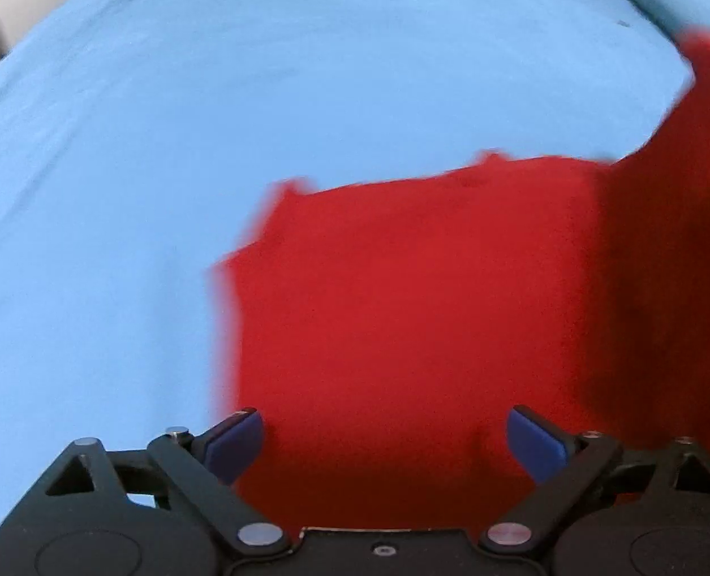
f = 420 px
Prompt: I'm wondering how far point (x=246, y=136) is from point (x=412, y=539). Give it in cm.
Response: roughly 31 cm

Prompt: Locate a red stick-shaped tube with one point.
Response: no red stick-shaped tube in this image

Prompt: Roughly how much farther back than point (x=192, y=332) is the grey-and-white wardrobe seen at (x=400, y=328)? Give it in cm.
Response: grey-and-white wardrobe not found

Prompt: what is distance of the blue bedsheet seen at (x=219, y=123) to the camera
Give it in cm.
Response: roughly 32 cm

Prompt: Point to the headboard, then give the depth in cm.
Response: not in frame

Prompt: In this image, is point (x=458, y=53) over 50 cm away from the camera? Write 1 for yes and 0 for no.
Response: 0

